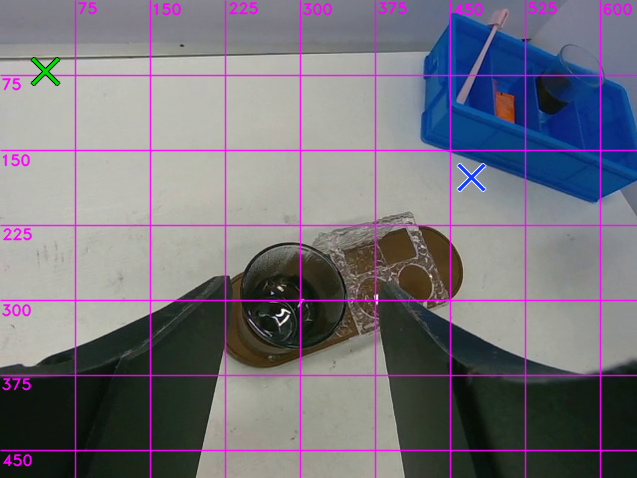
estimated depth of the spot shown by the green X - 45 centimeters
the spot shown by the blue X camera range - 59 centimeters
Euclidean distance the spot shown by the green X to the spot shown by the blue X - 57 centimeters
